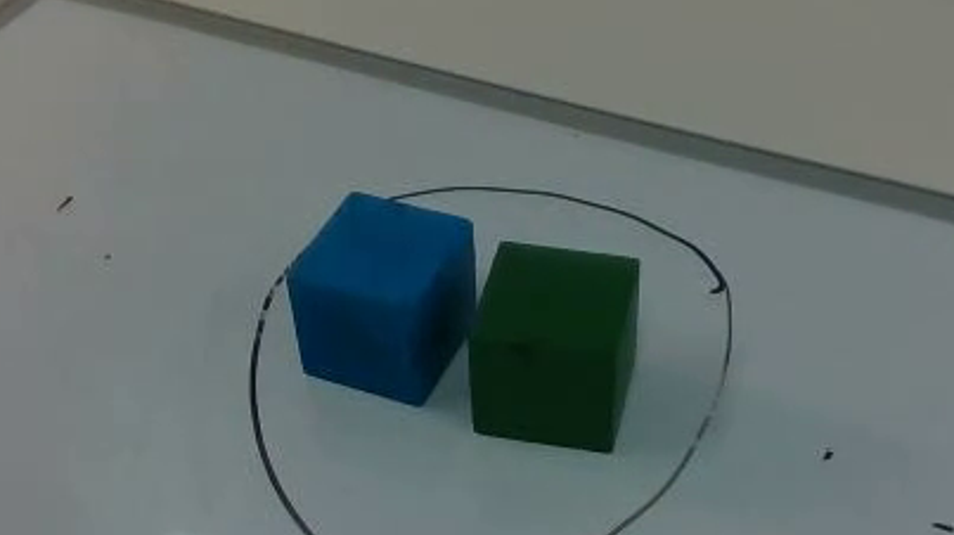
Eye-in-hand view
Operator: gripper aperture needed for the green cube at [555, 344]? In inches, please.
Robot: 2.1in
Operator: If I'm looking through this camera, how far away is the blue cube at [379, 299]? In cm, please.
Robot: 48.7cm
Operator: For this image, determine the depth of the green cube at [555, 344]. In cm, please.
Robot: 46.8cm
